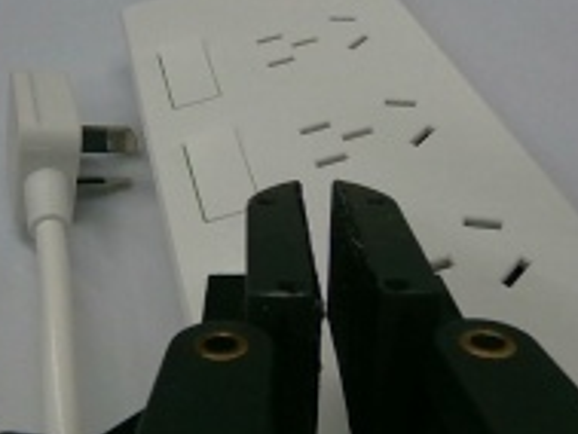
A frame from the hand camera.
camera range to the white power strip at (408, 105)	0.172 meters
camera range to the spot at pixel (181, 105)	0.181 meters
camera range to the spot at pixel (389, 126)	0.167 meters
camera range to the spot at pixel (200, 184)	0.160 meters
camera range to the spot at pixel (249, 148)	0.167 meters
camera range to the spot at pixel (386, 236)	0.086 meters
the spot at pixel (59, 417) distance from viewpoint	0.120 meters
